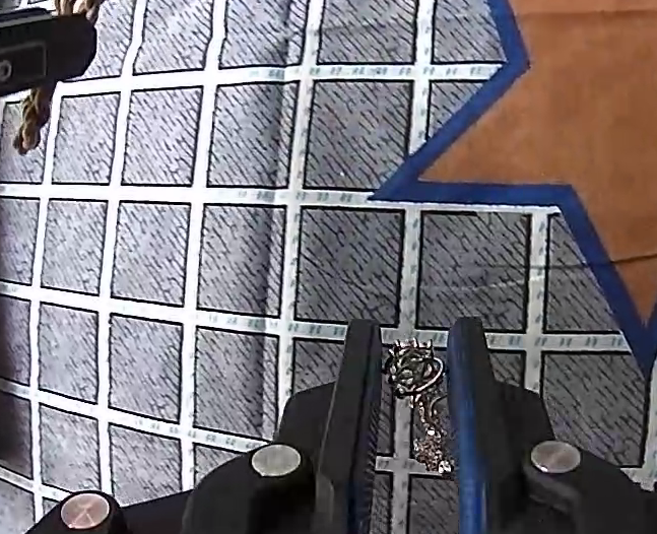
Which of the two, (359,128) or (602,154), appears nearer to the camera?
(602,154)

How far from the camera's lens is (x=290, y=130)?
0.688ft

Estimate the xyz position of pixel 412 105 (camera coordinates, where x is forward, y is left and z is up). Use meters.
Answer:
(0.197, -0.027, 0.052)

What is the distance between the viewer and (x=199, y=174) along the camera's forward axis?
222mm

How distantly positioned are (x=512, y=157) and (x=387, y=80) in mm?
49

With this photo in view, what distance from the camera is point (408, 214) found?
0.197m

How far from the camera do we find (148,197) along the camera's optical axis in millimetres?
229

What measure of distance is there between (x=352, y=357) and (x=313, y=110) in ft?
0.391

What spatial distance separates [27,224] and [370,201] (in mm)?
153

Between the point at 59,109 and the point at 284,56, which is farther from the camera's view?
the point at 59,109

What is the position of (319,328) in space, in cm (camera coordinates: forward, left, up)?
(20.4, 0.3, -2.0)

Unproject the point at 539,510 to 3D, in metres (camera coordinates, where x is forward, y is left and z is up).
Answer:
(0.074, -0.026, -0.032)

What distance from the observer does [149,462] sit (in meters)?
0.227

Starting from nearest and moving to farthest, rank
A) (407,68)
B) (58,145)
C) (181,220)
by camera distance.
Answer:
(407,68) < (181,220) < (58,145)

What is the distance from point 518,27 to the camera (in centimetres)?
18.6

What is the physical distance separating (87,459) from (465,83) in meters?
0.205

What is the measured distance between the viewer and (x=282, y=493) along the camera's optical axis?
3.08 inches

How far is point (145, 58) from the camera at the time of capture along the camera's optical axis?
0.230 meters

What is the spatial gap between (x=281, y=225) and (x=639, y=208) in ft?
0.379

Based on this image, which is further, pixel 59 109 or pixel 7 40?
pixel 59 109

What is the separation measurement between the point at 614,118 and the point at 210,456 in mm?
180

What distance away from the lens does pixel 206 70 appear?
0.726 feet

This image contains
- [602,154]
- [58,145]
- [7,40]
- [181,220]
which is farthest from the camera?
[58,145]
